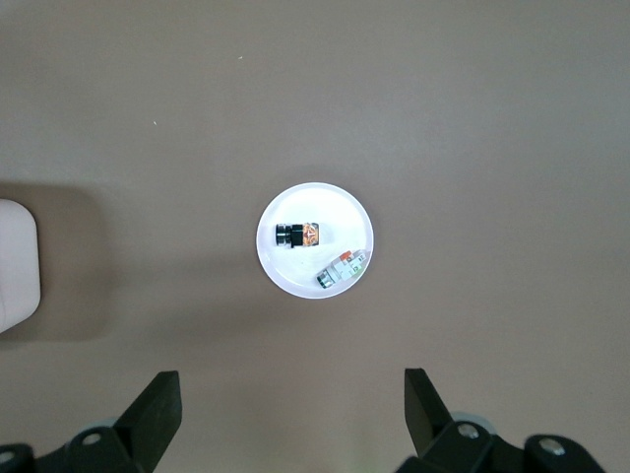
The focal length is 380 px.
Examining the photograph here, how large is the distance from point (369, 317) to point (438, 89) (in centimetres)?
38.4

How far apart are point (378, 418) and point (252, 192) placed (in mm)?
442

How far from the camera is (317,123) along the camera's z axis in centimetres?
60.0

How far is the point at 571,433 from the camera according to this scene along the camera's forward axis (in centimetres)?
66.7

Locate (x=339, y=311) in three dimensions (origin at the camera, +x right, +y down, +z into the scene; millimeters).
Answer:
(36, 123, 636)

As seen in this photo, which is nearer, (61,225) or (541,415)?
(61,225)

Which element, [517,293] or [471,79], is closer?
[471,79]

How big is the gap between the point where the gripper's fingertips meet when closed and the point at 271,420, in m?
0.558

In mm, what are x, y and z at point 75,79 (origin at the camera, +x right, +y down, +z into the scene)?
(-377, -247, 587)

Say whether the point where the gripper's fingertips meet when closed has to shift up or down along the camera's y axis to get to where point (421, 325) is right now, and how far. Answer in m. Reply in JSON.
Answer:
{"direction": "down", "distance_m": 0.088}

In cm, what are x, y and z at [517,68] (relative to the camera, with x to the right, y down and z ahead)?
(31.5, -26.7, 59.4)

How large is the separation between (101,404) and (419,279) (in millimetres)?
582

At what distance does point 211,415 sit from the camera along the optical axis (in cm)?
65.3

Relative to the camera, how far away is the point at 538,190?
0.617 meters

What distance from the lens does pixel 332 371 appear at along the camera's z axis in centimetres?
64.7

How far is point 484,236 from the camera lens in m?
0.624

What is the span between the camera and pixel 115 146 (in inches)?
23.61

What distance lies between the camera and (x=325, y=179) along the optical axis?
2.003 ft

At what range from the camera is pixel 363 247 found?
61.4 centimetres

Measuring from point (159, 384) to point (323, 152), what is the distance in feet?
1.665

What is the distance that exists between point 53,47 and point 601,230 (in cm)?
92.3

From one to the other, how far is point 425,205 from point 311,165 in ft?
0.642

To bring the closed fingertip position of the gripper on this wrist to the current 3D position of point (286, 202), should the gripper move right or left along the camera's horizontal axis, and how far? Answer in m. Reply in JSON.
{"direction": "left", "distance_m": 0.037}

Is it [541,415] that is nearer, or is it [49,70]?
[49,70]

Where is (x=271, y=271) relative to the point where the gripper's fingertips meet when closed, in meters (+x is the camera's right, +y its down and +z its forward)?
(-0.063, -0.006, 0.448)
